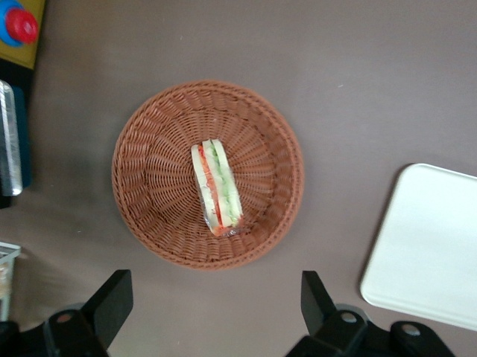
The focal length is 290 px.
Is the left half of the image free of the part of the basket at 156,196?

no

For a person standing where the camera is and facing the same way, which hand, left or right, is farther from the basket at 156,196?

right

